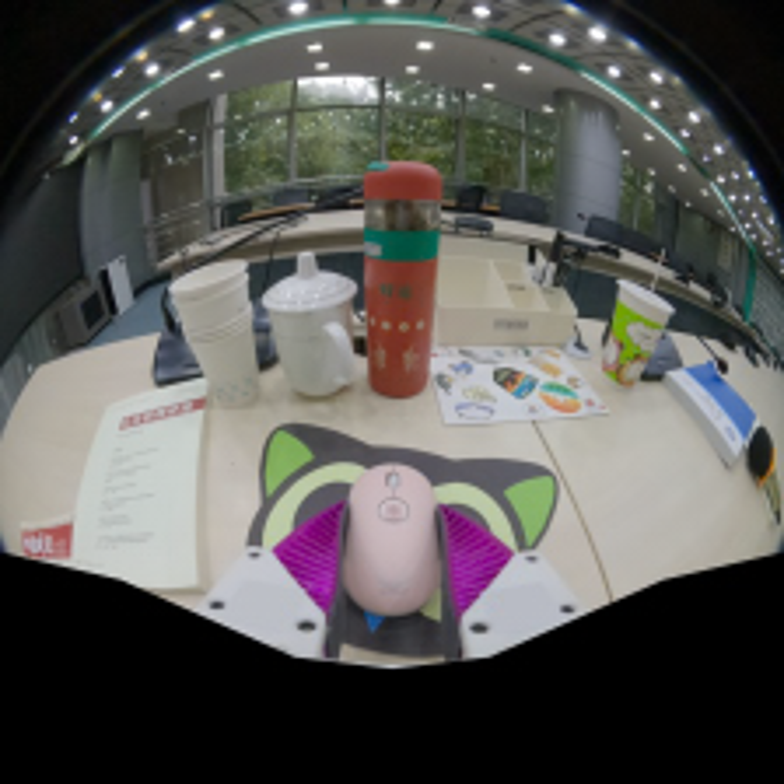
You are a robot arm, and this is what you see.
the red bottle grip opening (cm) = 5.9
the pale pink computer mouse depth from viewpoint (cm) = 12.6
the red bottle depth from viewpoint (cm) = 19.7
